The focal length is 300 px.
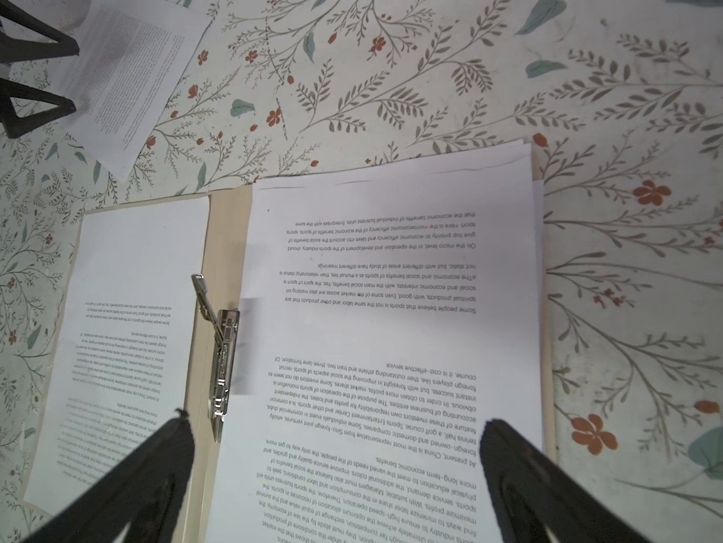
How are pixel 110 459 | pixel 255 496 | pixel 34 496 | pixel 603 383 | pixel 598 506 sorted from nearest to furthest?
1. pixel 598 506
2. pixel 603 383
3. pixel 255 496
4. pixel 110 459
5. pixel 34 496

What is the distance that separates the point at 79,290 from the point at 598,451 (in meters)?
0.486

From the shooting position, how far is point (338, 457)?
20.7cm

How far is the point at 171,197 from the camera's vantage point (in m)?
0.303

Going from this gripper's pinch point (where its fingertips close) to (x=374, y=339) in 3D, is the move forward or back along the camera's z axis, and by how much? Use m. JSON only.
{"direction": "forward", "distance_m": 0.118}

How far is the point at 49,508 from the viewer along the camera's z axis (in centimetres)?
29.0

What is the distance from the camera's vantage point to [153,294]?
0.290m

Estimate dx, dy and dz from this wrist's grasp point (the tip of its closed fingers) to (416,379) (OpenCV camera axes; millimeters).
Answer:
(43, 17, 105)

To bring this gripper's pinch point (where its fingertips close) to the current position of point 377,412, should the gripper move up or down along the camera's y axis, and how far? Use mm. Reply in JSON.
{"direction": "down", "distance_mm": 39}

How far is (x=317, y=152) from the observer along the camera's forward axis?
257 millimetres

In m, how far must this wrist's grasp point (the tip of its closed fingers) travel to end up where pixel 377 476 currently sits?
0.128

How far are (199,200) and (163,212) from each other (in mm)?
51

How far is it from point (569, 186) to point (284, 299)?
8.02 inches

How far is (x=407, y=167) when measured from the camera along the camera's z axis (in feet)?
0.737

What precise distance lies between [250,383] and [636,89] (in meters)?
0.314

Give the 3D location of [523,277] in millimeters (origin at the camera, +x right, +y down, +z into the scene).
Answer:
(96, 3, 190)

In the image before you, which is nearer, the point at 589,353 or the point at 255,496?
the point at 589,353

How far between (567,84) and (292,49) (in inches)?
9.14

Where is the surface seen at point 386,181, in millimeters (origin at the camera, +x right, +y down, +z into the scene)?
(18, -64, 229)

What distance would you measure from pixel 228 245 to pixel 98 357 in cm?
19.4

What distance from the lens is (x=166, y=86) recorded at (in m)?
0.340

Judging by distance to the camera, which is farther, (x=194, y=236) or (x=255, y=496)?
(x=194, y=236)

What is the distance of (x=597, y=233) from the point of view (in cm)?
18.3

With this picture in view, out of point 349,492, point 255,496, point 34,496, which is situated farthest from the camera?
point 34,496

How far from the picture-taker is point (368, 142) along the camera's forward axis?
242 millimetres

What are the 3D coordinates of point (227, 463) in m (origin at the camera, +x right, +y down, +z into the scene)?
(-0.106, 0.140, 0.233)

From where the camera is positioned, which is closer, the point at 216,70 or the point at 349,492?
the point at 349,492
